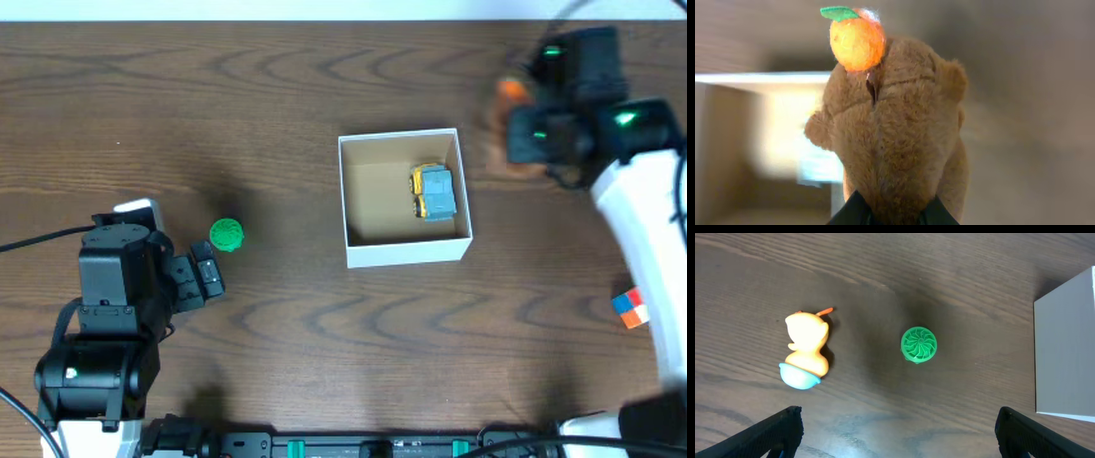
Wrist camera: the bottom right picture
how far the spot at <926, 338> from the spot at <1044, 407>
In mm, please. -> about 196mm
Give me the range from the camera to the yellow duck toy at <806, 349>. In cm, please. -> about 26.3cm
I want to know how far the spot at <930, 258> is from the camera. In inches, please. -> about 14.0in
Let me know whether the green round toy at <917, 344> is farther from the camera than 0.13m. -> yes
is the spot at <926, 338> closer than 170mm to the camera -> no
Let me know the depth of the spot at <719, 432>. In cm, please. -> about 26.2cm
